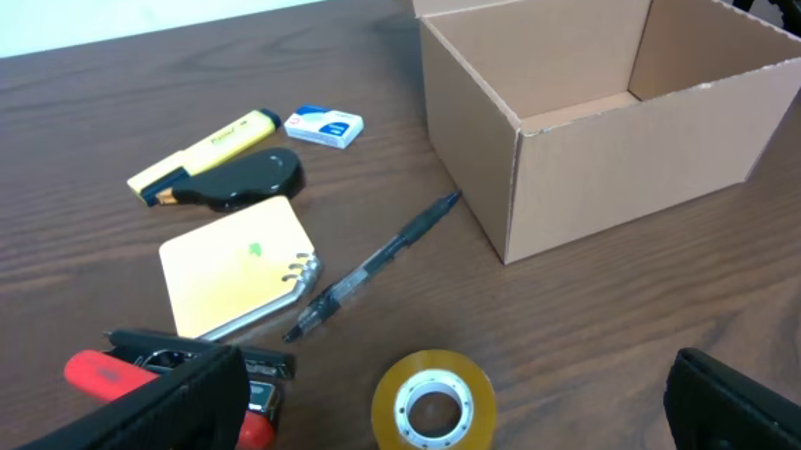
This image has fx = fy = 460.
> Taking the yellow highlighter at (257, 124) as zero, is the gripper's sideways error toward the camera's left or right?
right
> Using top-left origin pixel coordinates, which of the yellow highlighter at (257, 124) or the tape roll at (429, 371) has the maximum vertical coordinate?
the tape roll
> Scanning the photo from its left edge to its right, does the centre come before or after the yellow highlighter at (257, 124)?
after
> If a banner gradually covered the image from the top down, which of the pen at (329, 300) or the yellow highlighter at (257, 124) would be hidden first?
the yellow highlighter
